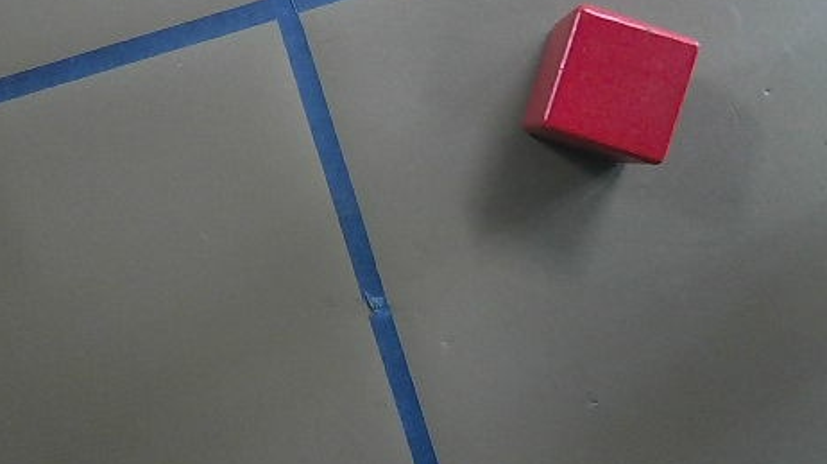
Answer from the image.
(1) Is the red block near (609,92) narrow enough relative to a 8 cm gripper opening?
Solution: Yes.
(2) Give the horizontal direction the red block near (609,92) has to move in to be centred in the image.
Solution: Left.
